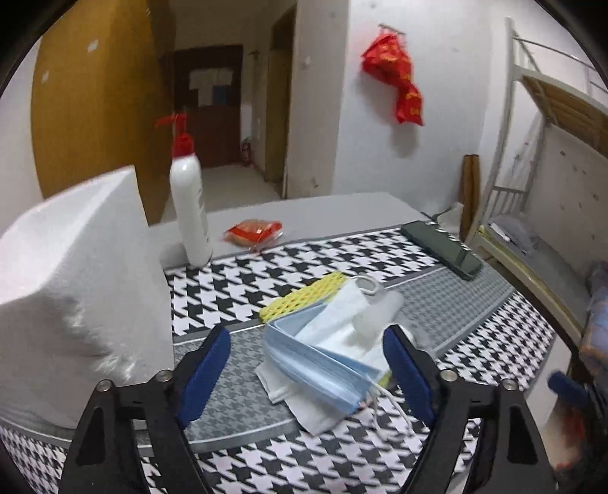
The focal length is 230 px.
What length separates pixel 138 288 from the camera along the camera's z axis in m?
0.142

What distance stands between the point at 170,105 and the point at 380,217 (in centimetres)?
351.9

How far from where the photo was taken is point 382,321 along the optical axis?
0.628ft

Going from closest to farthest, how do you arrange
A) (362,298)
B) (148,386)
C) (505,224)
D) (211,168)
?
(148,386) → (362,298) → (505,224) → (211,168)

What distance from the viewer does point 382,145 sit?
1.277 metres

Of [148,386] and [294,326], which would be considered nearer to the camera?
[148,386]

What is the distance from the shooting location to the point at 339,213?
1.471ft

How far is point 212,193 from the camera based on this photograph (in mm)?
2444

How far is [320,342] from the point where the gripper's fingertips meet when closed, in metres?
0.058

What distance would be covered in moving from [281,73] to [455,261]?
2.663 meters

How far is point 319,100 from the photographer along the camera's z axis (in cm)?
122.4

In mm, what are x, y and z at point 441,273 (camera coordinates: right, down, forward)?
(210, 14, 319)

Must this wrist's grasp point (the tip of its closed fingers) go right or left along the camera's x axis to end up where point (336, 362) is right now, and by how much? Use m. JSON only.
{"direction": "right", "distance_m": 0.020}

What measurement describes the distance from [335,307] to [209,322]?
136mm

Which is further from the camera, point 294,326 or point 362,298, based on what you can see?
point 362,298

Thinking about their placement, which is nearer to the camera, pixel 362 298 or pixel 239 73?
pixel 362 298

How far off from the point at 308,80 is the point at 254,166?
2.130 m

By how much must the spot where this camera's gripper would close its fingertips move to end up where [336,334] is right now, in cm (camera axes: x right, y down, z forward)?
(2.5, 2.1, 4.9)

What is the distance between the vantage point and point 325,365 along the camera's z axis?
5.75 inches

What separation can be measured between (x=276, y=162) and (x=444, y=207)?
6.319ft

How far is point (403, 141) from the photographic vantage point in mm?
1305

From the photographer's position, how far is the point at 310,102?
1332mm

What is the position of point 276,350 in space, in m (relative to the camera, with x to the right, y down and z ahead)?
(-0.022, 0.063, 0.162)

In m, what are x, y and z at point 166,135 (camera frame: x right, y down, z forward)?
(-1.746, -1.617, 2.228)

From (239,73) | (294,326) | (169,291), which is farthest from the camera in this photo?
(239,73)

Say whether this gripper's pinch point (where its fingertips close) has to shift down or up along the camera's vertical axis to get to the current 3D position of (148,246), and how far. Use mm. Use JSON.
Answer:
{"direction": "up", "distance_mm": 53}

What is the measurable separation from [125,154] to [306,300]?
1576 millimetres
